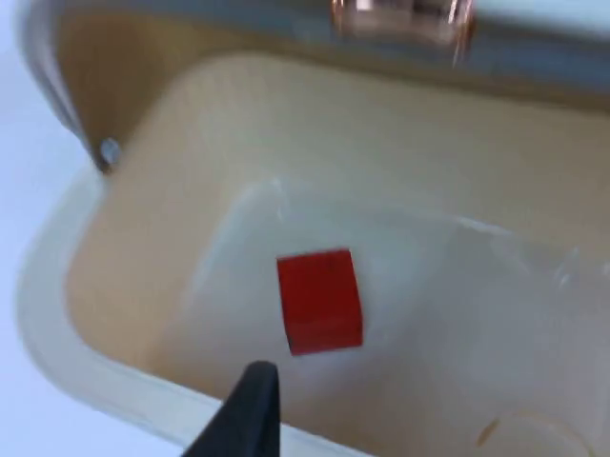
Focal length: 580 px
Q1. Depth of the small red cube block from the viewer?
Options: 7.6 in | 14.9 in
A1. 14.9 in

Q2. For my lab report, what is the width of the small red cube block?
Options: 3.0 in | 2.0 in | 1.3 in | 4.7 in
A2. 2.0 in

